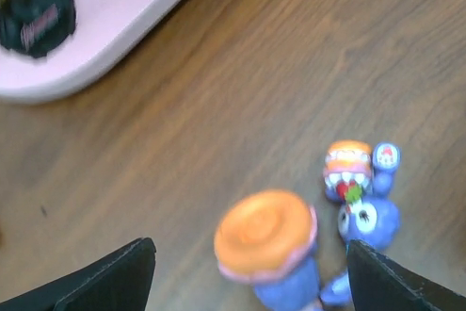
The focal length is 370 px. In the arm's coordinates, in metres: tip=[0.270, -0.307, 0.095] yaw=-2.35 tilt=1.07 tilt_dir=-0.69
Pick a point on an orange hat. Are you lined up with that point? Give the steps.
Orange hat: pixel (265, 236)
Spot straight below the gripper: (264, 252)
Offset right in the picture ≈ -0.001 m
Offset up in the picture ≈ 0.009 m
Picture right, in the arm's axes = (cos(yaw), sin(yaw)) = (cos(-2.35), sin(-2.35)) = (-0.703, -0.711)
Picture up, in the arm's axes = (-sin(yaw), cos(yaw)) = (0.711, -0.703)
Move = offset right × picture right + offset up × picture up = -0.001 × (-0.703, -0.711) + 0.009 × (0.711, -0.703) = (0.007, -0.006) m
Goal = tip + move = (0.270, -0.307) + (0.007, -0.006) = (0.277, -0.313) m
Distance to move = √(0.007² + (-0.006)²) = 0.009 m
Lined up (within 0.02 m)? 0.009 < 0.02, so yes
